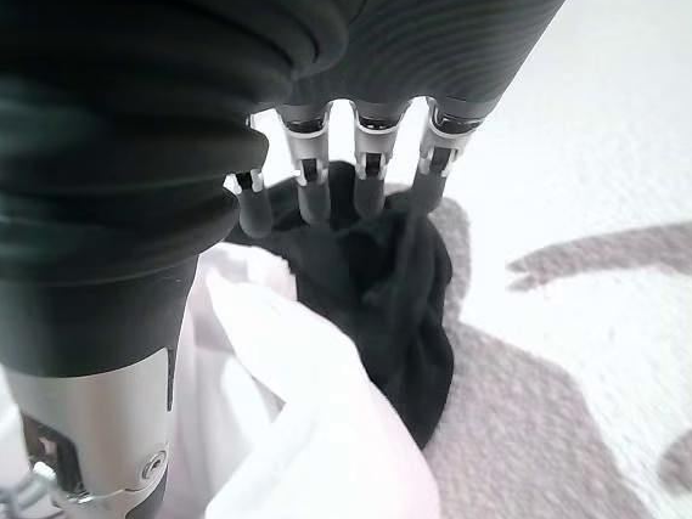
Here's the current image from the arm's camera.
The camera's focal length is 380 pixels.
What distance is the spot at [614, 253] from the camera at?
Answer:
From the viewpoint of this photo, the spot at [614, 253] is 0.233 metres away.
Distance between the spot at [373, 101] and the spot at [58, 44] please
Answer:
The distance separating the spot at [373, 101] and the spot at [58, 44] is roughly 0.070 metres.
the spot at [653, 453] or the spot at [84, 496] nearer to camera
Answer:
In this photo, of the spot at [653, 453] and the spot at [84, 496], the one closer to the camera is the spot at [84, 496].
closest to cam between the spot at [180, 151] and the spot at [373, 101]?
Answer:
Between the spot at [180, 151] and the spot at [373, 101], the one more in the foreground is the spot at [180, 151].
